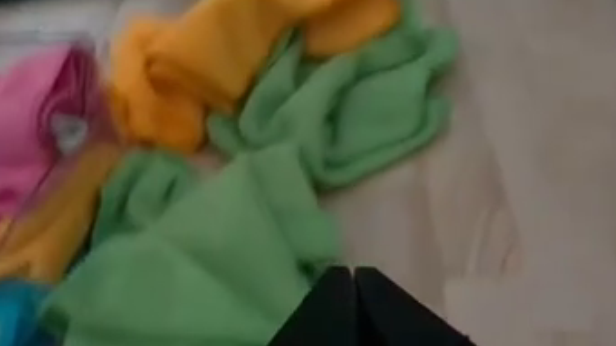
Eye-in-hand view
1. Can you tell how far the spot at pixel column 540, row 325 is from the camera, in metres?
Estimated at 0.281 m.
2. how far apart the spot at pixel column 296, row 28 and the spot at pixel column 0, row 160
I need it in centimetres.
21.6 cm or so.
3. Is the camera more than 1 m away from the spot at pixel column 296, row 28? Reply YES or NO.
NO
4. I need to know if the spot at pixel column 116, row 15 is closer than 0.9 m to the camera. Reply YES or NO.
YES
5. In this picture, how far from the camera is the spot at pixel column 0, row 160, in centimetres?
Roughly 30.8 cm from the viewpoint.
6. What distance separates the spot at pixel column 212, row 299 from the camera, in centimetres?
Maybe 28.1 cm.
